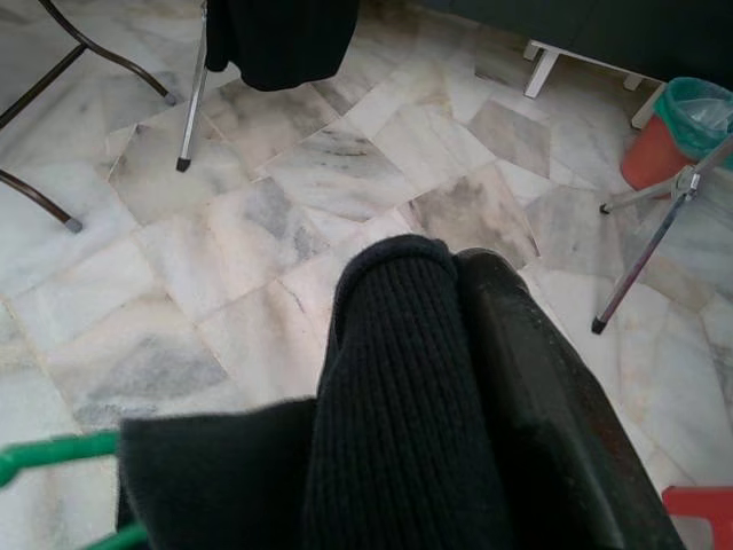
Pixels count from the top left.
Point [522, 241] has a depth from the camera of 1.24 meters.
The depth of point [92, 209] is 1.05 meters.
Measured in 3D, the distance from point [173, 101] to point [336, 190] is 0.53 meters.
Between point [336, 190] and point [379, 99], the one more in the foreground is point [336, 190].
